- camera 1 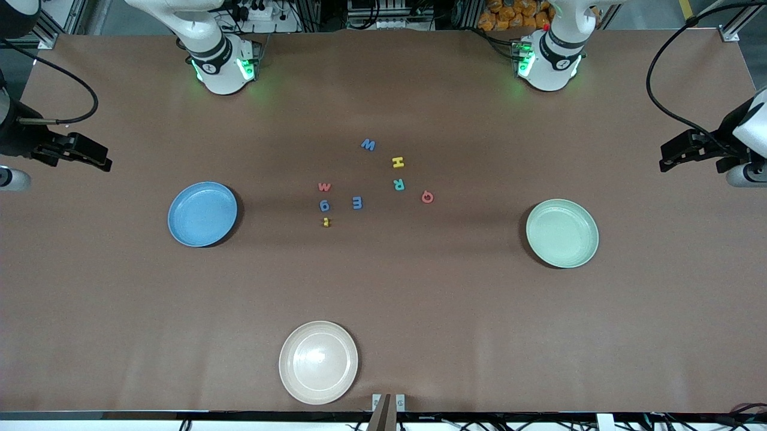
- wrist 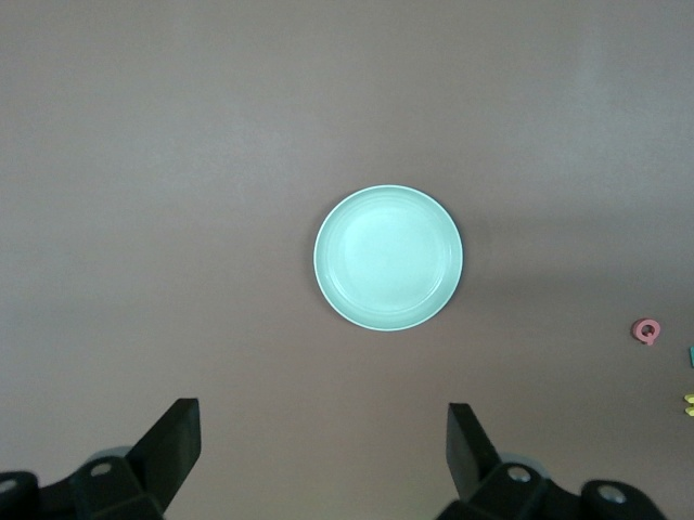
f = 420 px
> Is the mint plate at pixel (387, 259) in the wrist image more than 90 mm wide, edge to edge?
yes
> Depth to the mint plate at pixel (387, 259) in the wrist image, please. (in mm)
588
